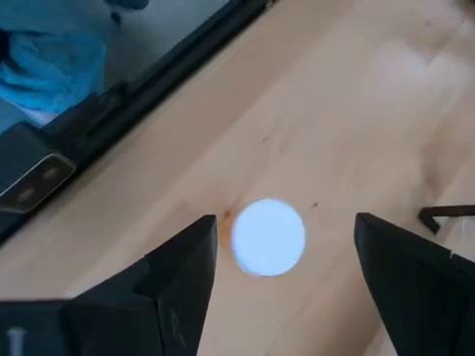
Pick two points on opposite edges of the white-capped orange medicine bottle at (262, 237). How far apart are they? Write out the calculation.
Physical size: about 4.5 cm
Edges: (262, 199), (262, 276)
Size in the image = 276 - 199 = 77 px
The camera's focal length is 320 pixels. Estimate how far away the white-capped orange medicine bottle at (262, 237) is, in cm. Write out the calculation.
Distance = focal length * physical size / size in the image = 320 * 4.5 / 77 = 18.7 cm
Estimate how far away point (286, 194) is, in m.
0.270
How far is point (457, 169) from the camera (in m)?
0.316
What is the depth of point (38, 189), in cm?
19.8
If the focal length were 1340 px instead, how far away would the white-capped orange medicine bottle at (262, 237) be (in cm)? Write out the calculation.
Distance = focal length * physical size / size in the image = 1340 * 4.5 / 77 = 78.3 cm
